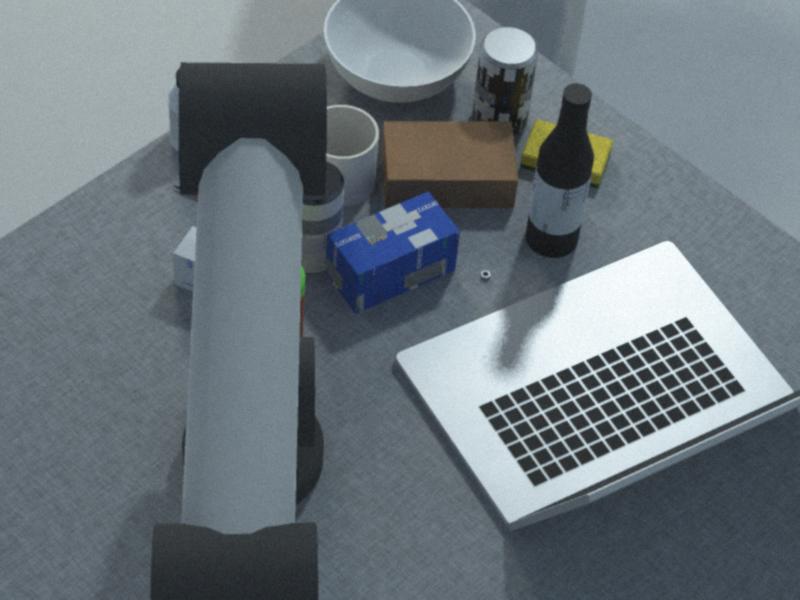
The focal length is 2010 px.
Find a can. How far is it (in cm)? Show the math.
Pixel: (505, 78)
Edges: (498, 121), (512, 28)
Apparent size = √((512 − 498)² + (121 − 28)²) = 94 px
Physical size ≈ 11.0 cm
Depth = focal length × physical size ÷ apparent size = 2010 × 11.0 ÷ 94 = 235.2 cm
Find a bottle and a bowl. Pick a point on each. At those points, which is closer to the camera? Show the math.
Bottle: at (562, 178), depth ≈ 213.9 cm
Bowl: at (399, 46), depth ≈ 242.8 cm
Depths: 213.9 < 242.8
Closer to the camera: bottle
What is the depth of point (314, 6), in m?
3.418
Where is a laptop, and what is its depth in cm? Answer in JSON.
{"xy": [593, 385], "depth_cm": 212.0}
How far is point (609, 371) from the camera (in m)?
2.133
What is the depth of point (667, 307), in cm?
219.3
